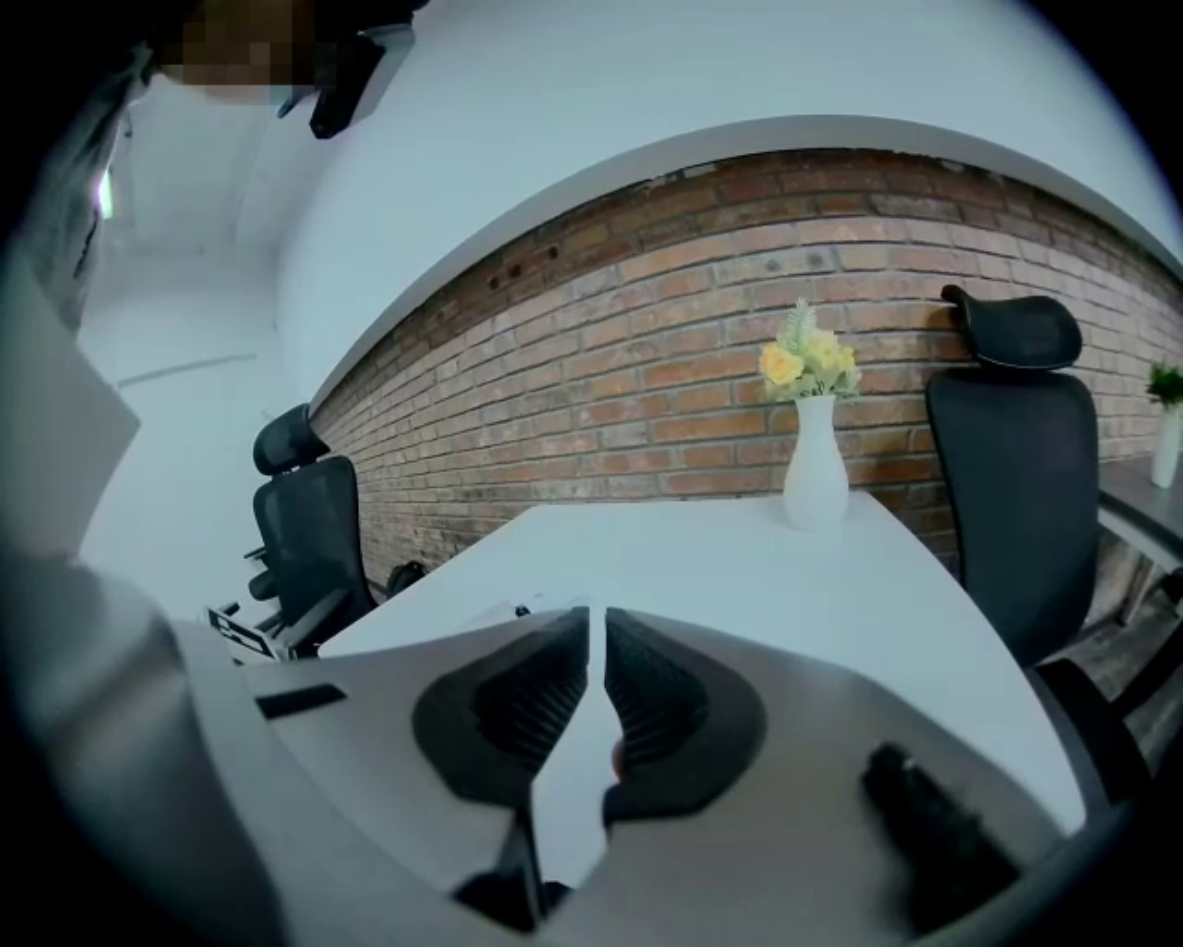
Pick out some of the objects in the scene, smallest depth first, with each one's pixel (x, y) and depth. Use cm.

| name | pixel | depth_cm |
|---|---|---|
| yellow flower bouquet | [804, 359] | 30.4 |
| white vase | [816, 485] | 35.8 |

